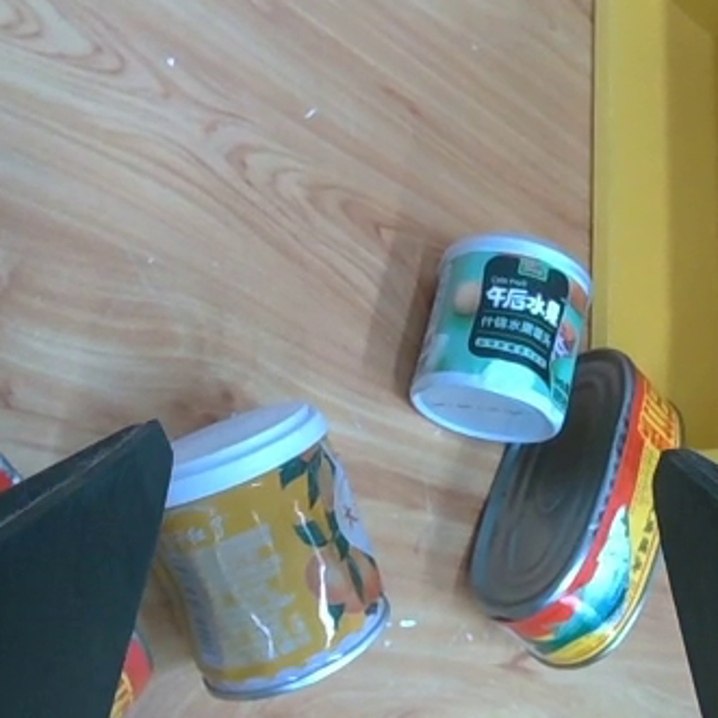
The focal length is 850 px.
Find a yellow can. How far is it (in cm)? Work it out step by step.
Location: (265, 552)
Edges: (222, 423), (310, 682)
Apparent span = sqrt((310 - 222)^2 + (682 - 423)^2) = 274 px
Real span ≈ 8.1 cm
Distance = focal length * real span / apparent span = 850 * 8.1 / 274 = 25.1 cm
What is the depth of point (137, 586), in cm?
13.5
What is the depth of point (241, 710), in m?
0.30
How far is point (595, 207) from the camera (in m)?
0.49
